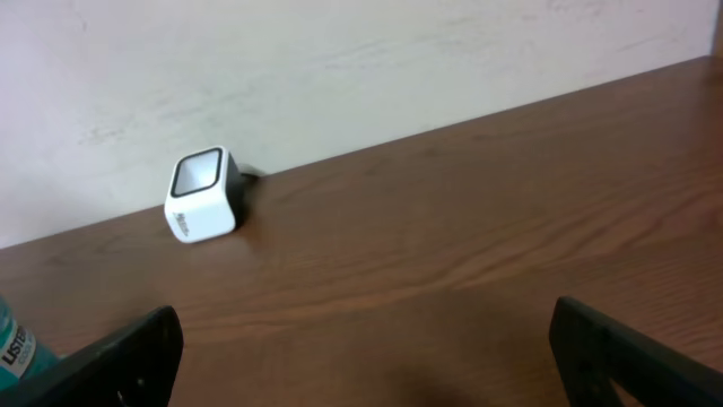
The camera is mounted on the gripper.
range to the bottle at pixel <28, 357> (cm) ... 27.6
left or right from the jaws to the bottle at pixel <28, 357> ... left
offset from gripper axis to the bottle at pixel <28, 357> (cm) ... 25.1 to the left, 15.2 down
